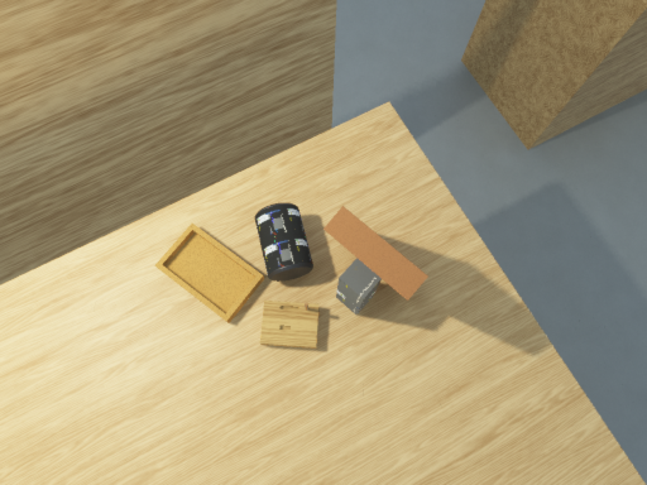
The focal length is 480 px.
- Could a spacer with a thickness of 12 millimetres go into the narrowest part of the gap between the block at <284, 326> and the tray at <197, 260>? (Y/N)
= Y
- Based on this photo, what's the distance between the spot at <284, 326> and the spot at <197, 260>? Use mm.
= 183
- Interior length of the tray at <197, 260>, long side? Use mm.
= 134
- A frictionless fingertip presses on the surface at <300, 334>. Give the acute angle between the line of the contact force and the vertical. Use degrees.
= 0
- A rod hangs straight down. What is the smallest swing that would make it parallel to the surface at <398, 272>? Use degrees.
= 74
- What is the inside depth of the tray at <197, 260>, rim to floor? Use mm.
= 14
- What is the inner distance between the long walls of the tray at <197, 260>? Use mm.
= 75
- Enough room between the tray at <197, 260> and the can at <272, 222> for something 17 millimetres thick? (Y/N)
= N
